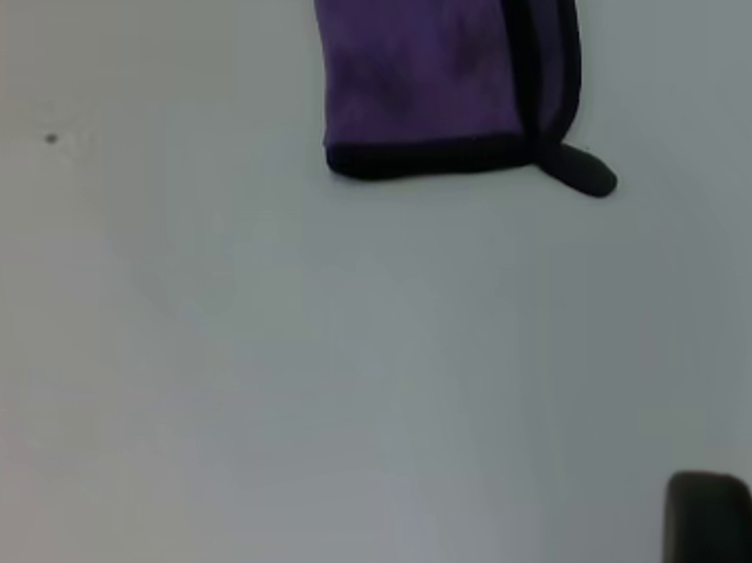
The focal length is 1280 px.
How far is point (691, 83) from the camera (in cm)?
59.0
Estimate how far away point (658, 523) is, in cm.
49.3
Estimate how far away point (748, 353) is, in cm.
52.7
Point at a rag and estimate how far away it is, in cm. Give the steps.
Pixel: (445, 68)
Edge pixels: (324, 84), (579, 73)
Size in pixels = sqrt((579 - 324)^2 + (84 - 73)^2) = 255 px
Physical size ≈ 11.6 cm
Depth = focal length * physical size / size in pixels = 1280 * 11.6 / 255 = 58.2 cm
